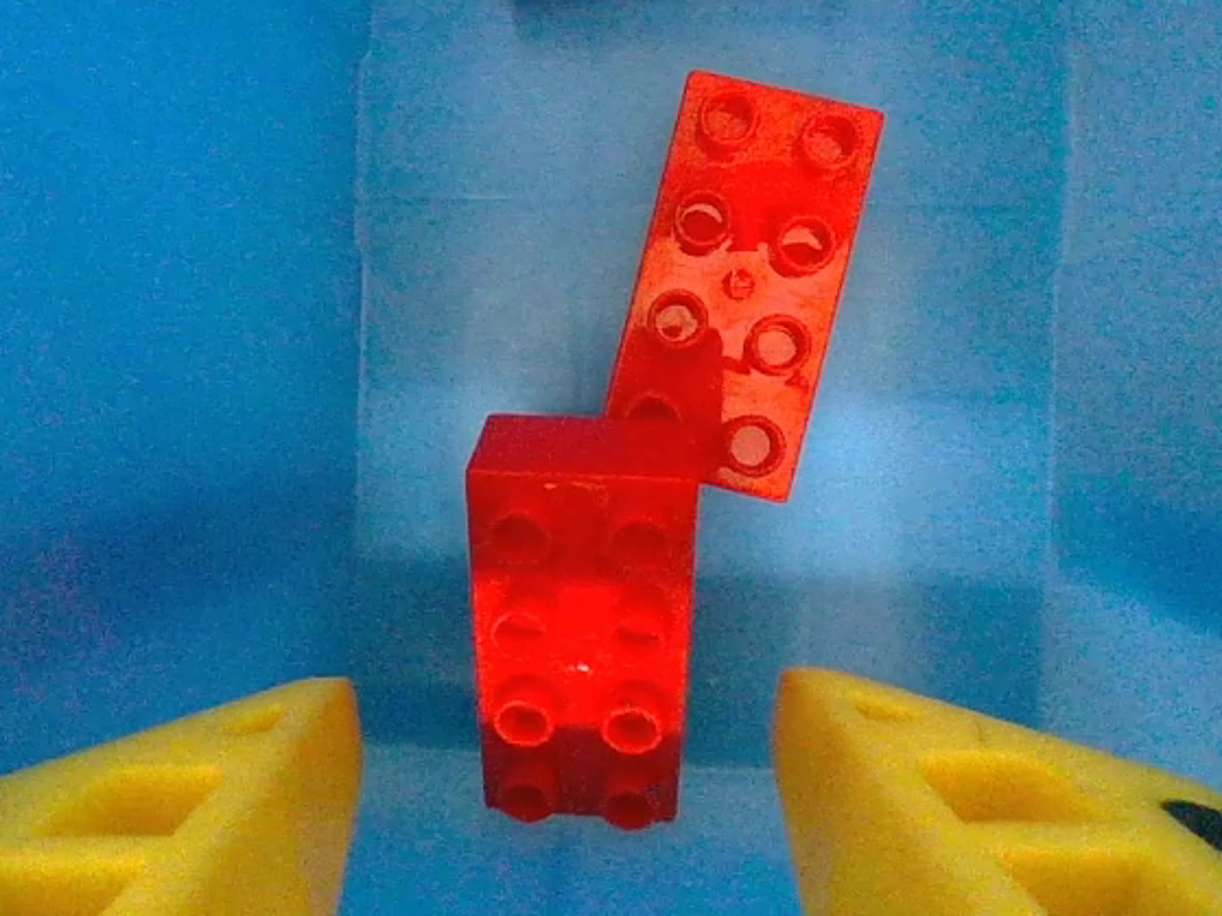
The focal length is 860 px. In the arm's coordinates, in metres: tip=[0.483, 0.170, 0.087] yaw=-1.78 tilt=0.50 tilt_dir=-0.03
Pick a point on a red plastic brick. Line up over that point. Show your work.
Red plastic brick: pixel (582, 613)
Going straight down, the gripper lands at: (586, 650)
Error right in the image ≈ -0.001 m
Error up in the image ≈ 0.005 m
Image right, in the arm's axes = (cos(yaw), sin(yaw)) = (cos(-1.78), sin(-1.78)) = (-0.208, -0.978)
Image up, in the arm's axes = (-sin(yaw), cos(yaw)) = (0.978, -0.208)
Move = error right * image right + error up * image up = -0.001 * (-0.208, -0.978) + 0.005 * (0.978, -0.208) = (0.005, 0.000) m
New position = tip + move = (0.483, 0.170) + (0.005, 0.000) = (0.488, 0.170) m
Length of the move = sqrt(0.005^2 + 0.000^2) = 0.005 m
Lined up already (within 0.02 m)? 0.005 < 0.02, so yes
